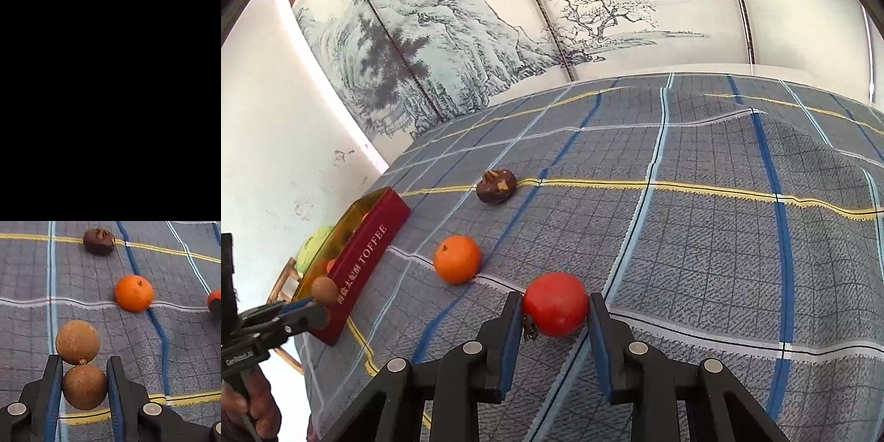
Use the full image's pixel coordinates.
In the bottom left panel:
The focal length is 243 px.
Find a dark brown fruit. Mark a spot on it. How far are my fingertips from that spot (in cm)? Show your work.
Where the fingertips would meet: at (84, 364), depth ≈ 13.1 cm
Dark brown fruit: at (98, 241), depth ≈ 28.2 cm
Ahead = object depth - fingertip depth = 28.2 - 13.1 = 15.1 cm
Right of the fingertips ≈ 1.6 cm
Down from the fingertips ≈ -10.7 cm
Distance = sqrt(ahead^2 + right^2 + down^2) = sqrt(15.1^2 + 1.6^2 + (-10.7)^2) = 18.6 cm
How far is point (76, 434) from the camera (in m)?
0.15
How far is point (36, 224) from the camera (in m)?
0.32
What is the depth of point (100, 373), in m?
0.10
